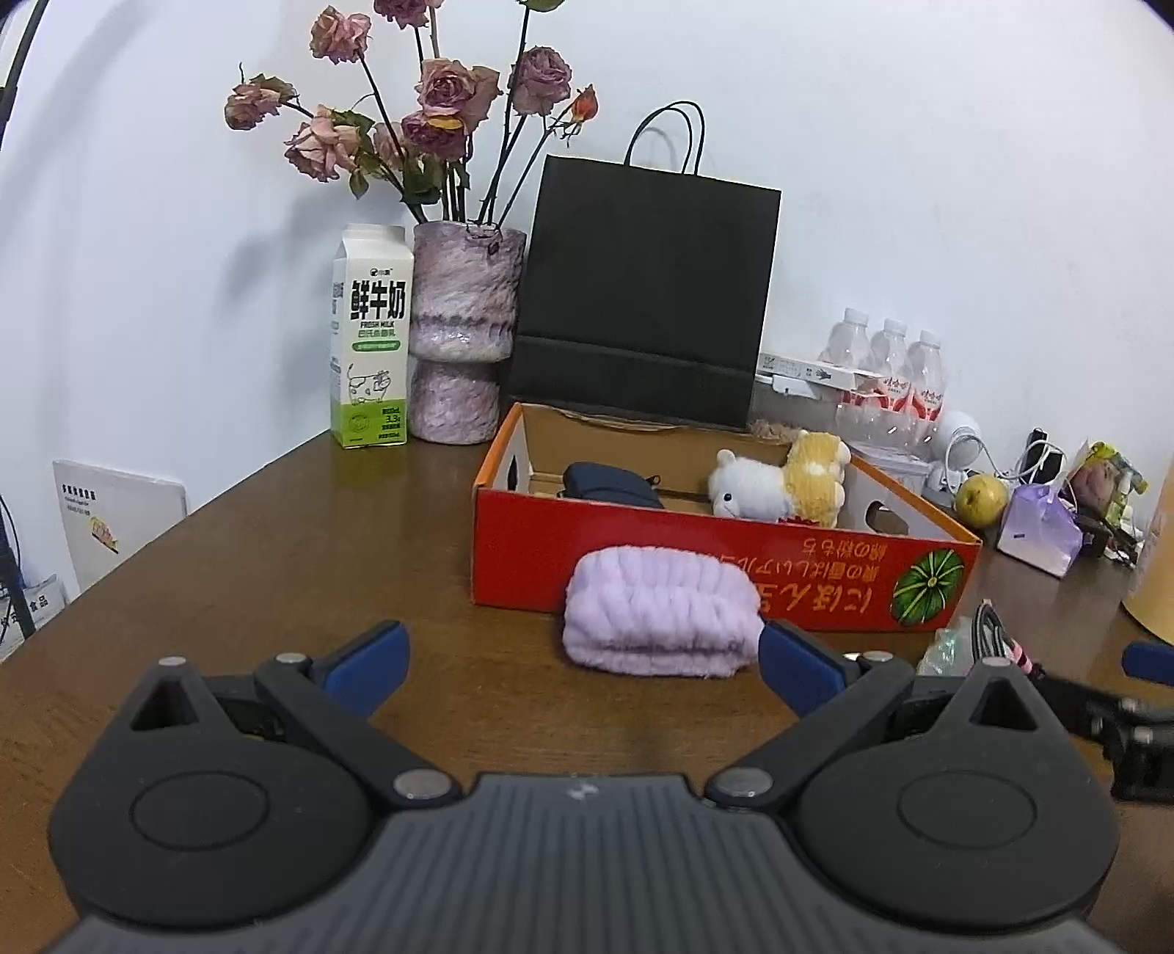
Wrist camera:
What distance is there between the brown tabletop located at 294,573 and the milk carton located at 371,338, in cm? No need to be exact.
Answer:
Roughly 29 cm.
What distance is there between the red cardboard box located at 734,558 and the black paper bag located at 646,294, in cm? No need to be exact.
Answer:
Roughly 34 cm.
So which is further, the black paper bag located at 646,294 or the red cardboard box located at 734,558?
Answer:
The black paper bag.
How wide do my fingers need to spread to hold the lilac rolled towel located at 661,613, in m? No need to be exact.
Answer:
Roughly 0.06 m.
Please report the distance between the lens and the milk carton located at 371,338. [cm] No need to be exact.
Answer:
Roughly 51 cm.
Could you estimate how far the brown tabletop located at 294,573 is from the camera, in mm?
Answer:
Roughly 299 mm.
